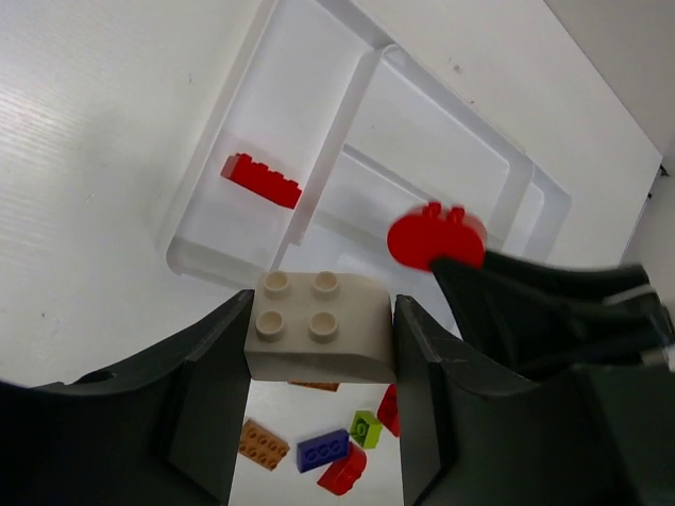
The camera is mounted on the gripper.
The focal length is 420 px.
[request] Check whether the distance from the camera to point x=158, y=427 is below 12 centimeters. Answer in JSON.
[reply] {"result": true}
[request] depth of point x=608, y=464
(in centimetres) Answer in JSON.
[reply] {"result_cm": 3.3}
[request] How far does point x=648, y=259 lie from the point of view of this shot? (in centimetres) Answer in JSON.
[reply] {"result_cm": 79.2}
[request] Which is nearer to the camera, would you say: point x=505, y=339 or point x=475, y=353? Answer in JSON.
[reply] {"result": "point x=475, y=353"}
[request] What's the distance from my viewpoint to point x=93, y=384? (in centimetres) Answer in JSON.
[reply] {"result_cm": 7.0}
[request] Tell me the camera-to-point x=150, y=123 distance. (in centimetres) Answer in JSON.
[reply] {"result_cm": 32.7}
